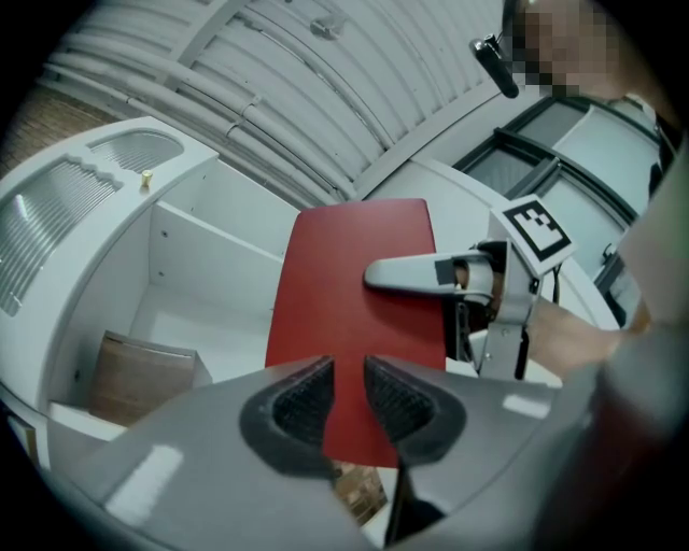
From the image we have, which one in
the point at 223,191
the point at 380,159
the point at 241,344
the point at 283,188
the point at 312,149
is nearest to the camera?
the point at 241,344

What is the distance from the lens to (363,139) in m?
1.24

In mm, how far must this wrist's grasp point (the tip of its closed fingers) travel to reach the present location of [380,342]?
26

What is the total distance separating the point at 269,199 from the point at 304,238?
1.506 ft

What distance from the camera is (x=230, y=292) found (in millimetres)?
359

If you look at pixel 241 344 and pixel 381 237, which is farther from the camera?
pixel 241 344

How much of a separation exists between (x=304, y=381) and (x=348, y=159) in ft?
5.61

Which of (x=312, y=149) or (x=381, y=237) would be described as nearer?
(x=381, y=237)

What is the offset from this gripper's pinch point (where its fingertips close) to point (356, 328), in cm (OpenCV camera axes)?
(-0.1, -0.6, 2.7)

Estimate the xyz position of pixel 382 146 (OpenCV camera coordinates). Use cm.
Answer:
(32.9, -124.6, 132.7)

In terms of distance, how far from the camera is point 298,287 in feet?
0.54

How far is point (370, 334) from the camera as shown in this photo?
0.435 feet

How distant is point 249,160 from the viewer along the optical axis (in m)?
0.86

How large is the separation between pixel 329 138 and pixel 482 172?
1.50 metres

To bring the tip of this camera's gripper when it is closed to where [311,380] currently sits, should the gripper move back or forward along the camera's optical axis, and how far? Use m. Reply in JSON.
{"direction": "back", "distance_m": 0.037}

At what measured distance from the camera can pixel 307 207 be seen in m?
1.22

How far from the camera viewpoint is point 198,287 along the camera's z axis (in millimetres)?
315

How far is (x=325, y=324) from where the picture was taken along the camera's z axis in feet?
0.47

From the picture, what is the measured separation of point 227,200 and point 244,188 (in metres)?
0.07

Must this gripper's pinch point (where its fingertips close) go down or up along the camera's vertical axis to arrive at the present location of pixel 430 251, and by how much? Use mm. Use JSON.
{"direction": "up", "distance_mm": 75}

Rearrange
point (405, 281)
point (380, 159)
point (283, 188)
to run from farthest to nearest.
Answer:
point (380, 159) → point (283, 188) → point (405, 281)

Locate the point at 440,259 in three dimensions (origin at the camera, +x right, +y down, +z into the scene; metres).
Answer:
(0.070, -0.011, 0.114)

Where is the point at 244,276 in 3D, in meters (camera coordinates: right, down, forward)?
(-0.242, 0.004, 0.340)

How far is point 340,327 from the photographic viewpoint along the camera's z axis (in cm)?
14.1

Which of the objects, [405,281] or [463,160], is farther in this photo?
[463,160]

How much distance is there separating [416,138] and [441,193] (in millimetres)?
693

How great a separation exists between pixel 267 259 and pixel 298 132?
137.1cm
